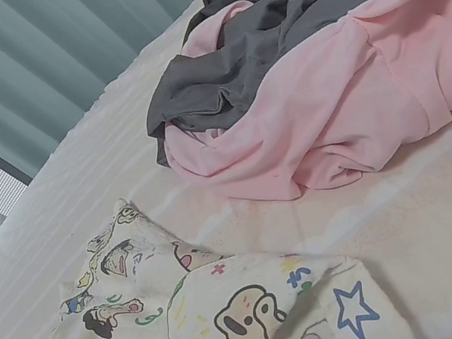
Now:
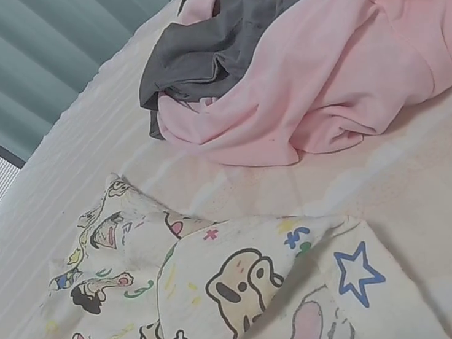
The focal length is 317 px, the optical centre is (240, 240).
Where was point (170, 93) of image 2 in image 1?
[176, 123]
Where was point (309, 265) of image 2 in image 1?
[310, 300]
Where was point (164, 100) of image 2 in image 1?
[171, 130]
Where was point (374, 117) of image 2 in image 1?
[371, 156]
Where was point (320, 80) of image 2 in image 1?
[320, 121]
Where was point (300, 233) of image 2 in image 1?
[302, 273]
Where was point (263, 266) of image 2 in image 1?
[268, 302]
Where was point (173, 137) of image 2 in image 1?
[180, 167]
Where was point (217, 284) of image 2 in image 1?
[225, 317]
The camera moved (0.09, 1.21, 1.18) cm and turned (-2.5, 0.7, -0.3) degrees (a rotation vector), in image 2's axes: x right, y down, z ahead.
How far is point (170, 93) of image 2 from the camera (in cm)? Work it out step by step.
Match in image 1: (176, 123)
Lens distortion: too large to triangulate
Depth by eye: about 29.6 cm
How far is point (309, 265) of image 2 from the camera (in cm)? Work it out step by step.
Match in image 1: (310, 300)
Lens distortion: small
Without the rotation = (310, 300) rotated by (2.5, -0.7, 0.3) degrees = (305, 286)
Shift in y = 286 - 265 = 21 px
Pixels from centre = 286 - 240 = 46 px
Depth = (focal length * move down - pixels from centre * move ahead) / shift = (317 * 1.21 - 46 * 1.18) / 21 = (383.57 - 54.28) / 21 = 329.29 / 21 = 15.7 cm
